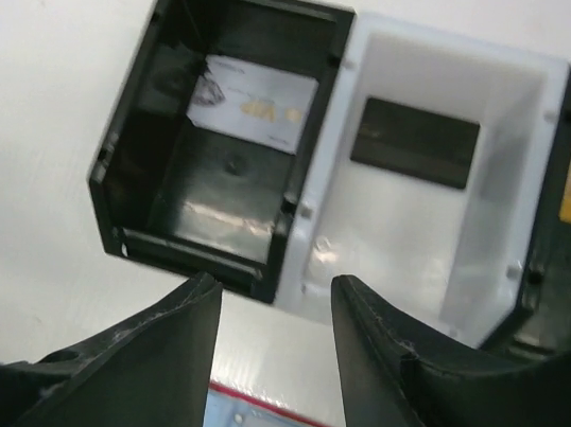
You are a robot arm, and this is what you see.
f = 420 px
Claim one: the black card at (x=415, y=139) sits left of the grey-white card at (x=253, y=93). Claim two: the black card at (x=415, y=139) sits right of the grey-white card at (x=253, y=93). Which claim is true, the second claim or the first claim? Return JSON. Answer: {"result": "the second claim"}
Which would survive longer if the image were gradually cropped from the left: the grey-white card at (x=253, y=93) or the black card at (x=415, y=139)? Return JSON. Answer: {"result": "the black card"}
